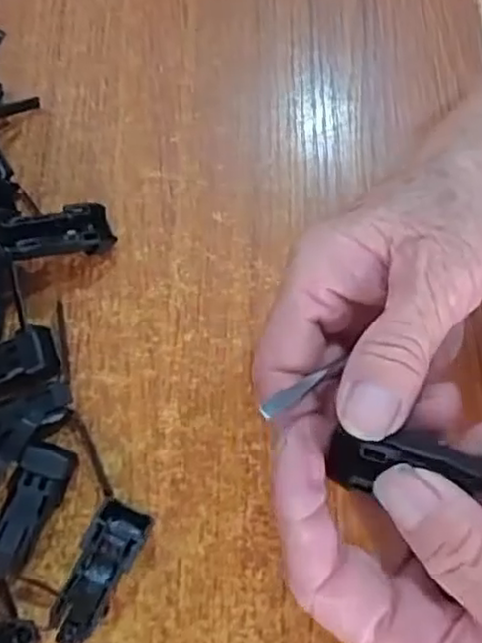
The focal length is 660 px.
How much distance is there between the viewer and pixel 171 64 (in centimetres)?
33.5

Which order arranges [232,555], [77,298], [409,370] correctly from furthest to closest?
[77,298] → [232,555] → [409,370]

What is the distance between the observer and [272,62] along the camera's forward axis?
0.332 metres

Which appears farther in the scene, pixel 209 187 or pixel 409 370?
pixel 209 187

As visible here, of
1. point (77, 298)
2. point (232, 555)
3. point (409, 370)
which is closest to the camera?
point (409, 370)

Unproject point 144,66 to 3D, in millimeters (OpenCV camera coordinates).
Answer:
(-50, -133, 335)

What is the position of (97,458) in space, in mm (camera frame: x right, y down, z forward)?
(-58, 55, 289)

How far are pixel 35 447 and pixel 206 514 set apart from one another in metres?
0.073

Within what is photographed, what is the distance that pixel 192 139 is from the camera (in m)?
0.322

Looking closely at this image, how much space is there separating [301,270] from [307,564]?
8.5cm

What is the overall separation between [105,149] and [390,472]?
21.4 cm

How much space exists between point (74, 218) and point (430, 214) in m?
0.165

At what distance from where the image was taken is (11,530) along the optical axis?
0.267 m

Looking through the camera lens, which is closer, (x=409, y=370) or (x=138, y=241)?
(x=409, y=370)

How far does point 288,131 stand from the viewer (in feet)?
1.056

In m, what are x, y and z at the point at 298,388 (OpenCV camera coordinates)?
(0.018, 0.020, 0.210)

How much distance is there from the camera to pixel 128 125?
1.074 ft

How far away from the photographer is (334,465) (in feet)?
0.680

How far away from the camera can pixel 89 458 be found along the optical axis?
0.289m

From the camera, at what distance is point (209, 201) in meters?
0.314

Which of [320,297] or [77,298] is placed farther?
[77,298]

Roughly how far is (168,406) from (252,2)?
0.219 m

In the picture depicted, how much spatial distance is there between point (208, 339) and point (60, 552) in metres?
0.100
